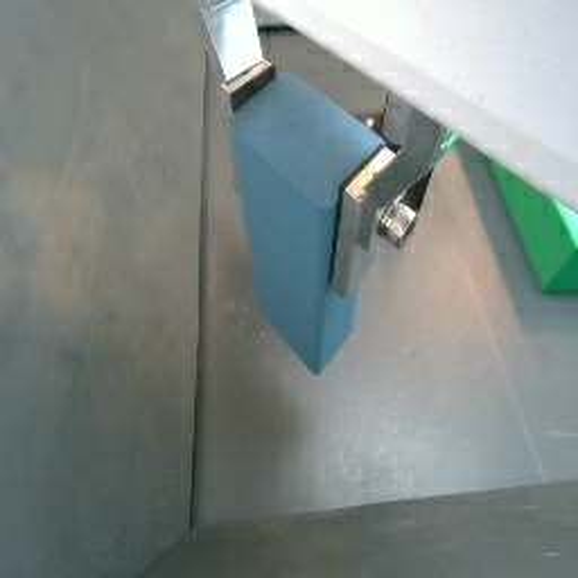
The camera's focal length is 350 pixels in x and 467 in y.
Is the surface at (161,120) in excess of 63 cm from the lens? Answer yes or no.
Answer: No.
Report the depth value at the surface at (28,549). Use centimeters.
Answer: Looks like 16.9 cm.
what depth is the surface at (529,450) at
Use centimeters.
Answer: I'd estimate 25.9 cm.
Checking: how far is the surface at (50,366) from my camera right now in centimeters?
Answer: Somewhere near 20.4 cm.
